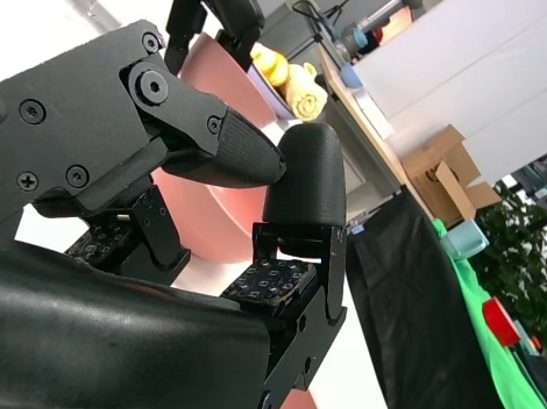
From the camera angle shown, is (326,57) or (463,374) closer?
(463,374)

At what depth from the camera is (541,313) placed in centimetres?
334.4

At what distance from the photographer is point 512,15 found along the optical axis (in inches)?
80.24

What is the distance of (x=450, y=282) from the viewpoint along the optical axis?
3.137ft

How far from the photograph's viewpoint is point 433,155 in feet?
7.076

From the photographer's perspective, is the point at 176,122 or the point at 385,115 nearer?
the point at 176,122

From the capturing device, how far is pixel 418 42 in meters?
2.088

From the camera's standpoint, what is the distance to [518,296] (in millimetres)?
3421

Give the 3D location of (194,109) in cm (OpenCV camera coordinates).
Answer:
(-1.6, -2.0, 9.6)

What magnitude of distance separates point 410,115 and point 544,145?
0.747 meters

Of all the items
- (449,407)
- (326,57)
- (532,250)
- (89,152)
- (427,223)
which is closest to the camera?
(89,152)

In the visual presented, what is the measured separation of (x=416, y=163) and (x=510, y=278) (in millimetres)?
1874

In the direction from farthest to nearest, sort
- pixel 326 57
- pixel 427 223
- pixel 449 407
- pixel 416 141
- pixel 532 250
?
1. pixel 532 250
2. pixel 416 141
3. pixel 326 57
4. pixel 427 223
5. pixel 449 407

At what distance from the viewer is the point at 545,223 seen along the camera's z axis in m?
3.660

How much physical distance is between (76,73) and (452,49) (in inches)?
90.66

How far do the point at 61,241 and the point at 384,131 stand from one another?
79.20 inches

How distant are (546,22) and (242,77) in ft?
7.025

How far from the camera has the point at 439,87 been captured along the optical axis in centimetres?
218.1

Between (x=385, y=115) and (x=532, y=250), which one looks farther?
(x=532, y=250)

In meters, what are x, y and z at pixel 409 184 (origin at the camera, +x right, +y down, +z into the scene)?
(0.604, -0.090, 2.045)

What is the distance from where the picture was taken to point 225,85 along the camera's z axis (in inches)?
18.20

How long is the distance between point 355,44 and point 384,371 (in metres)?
1.808

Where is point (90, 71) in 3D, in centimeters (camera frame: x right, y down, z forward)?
(-3.1, -2.3, 7.9)
